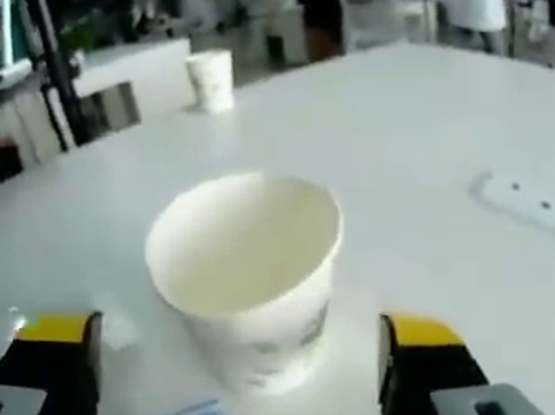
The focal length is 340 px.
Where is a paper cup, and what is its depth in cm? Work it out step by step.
Position in the image: (209, 68)
Endpoints: (192, 82), (233, 80)
Size in the image = sqrt((233 - 192)**2 + (82 - 80)**2) = 41 px
True size ~ 5.9 cm
Distance = focal length * true size / size in the image = 340 * 5.9 / 41 = 48.9 cm
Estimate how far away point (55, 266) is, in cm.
23.6
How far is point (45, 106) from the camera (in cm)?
138.1
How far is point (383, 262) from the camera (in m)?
0.185
